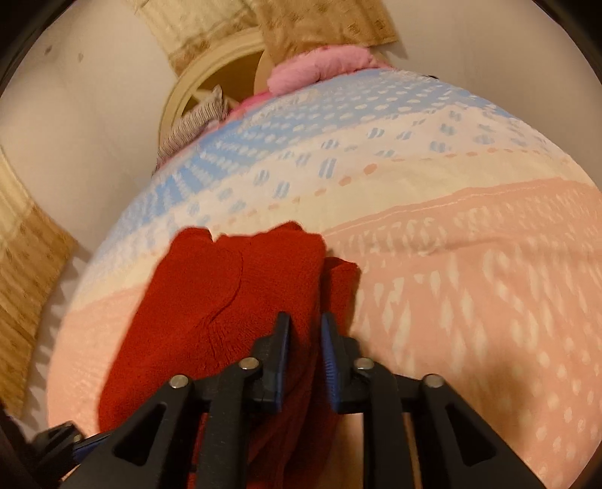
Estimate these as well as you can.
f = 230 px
[INFO] closest between the spot at pixel [115, 201] and the spot at pixel [475, 347]: The spot at pixel [475, 347]
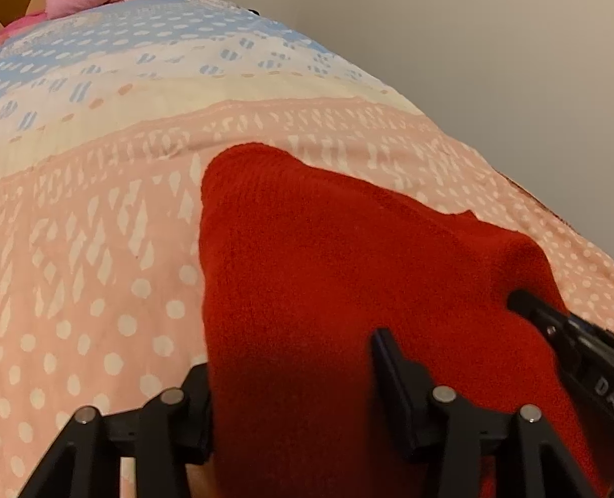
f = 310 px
[INFO] closest between the spot at pixel [279, 260] and the spot at pixel [558, 275]: The spot at pixel [279, 260]
